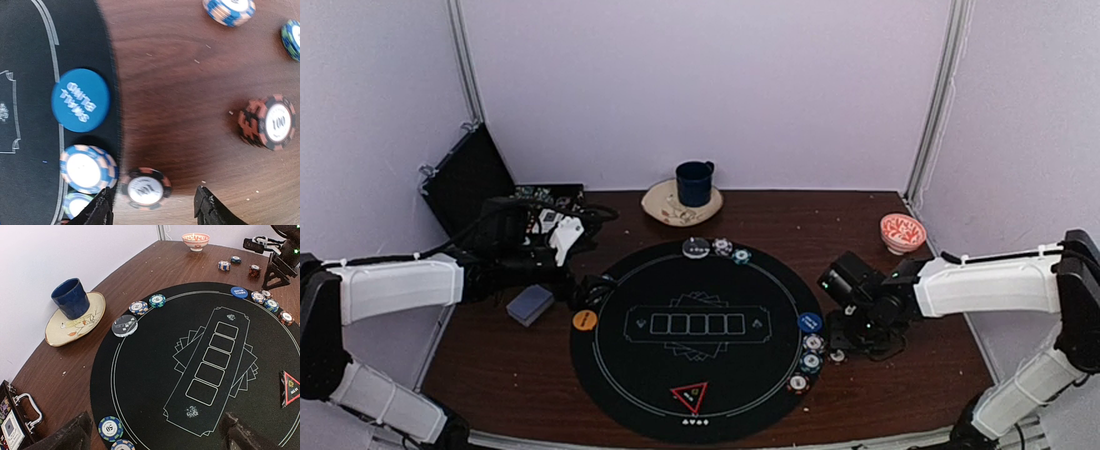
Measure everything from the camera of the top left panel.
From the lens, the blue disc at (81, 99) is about eleven centimetres away.
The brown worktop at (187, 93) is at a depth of twelve centimetres.
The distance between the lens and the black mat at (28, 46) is eleven centimetres.
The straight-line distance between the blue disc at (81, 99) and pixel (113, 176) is six centimetres.
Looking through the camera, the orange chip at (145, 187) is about twelve centimetres away.
